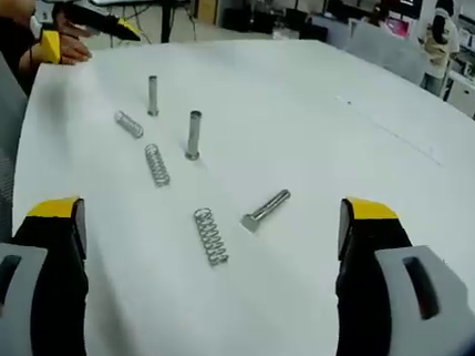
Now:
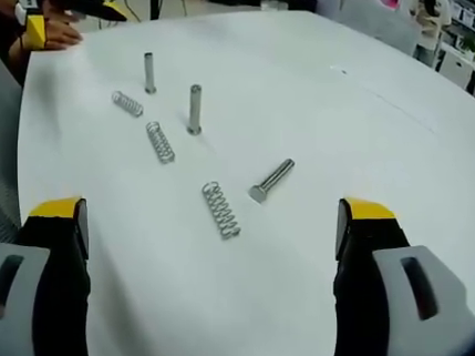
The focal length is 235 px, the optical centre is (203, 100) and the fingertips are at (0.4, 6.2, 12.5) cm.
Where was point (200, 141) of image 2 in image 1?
[197, 166]
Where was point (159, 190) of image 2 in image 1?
[152, 212]
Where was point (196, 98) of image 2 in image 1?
[195, 123]
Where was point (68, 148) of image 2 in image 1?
[69, 164]
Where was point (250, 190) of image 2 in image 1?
[242, 218]
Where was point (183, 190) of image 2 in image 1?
[175, 214]
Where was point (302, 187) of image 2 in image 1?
[297, 217]
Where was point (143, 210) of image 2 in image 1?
[134, 229]
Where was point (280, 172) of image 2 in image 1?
[275, 203]
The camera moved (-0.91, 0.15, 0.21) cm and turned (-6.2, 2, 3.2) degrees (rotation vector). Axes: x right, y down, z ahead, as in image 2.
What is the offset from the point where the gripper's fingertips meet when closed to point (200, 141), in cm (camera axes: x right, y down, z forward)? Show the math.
Same point in image 1: (197, 166)
Lens distortion: small
Without the rotation = (197, 166) rotated by (6.2, -2, -3.2) degrees = (192, 140)
Disparity in x = 192 - 200 = -8 px, too small to triangulate
Estimated depth ~ 25.8 cm
Right of the camera = (x - centre x) * depth / focal length = (200 - 203) * 25.8 / 235 = -0.3 cm
Down from the camera = (y - centre y) * depth / focal length = (141 - 100) * 25.8 / 235 = 4.5 cm
From the fingertips = (right, down, depth) - fingertips = (-0.3, 4.5, 25.8) - (0.4, 6.2, 12.5) = (-0.7, -1.7, 13.3) cm
Between the fingers? no
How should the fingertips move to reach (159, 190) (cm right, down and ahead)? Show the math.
Same point in image 1: (152, 212)
Lens distortion: too large to triangulate
Estimated depth ~ 19.8 cm
Right of the camera ~ -4.0 cm
Down from the camera ~ 8.1 cm
From the fingertips = (right, down, depth) - fingertips = (-4.0, 8.1, 19.8) - (0.4, 6.2, 12.5) = (-4.4, 1.9, 7.3) cm
Between the fingers? no
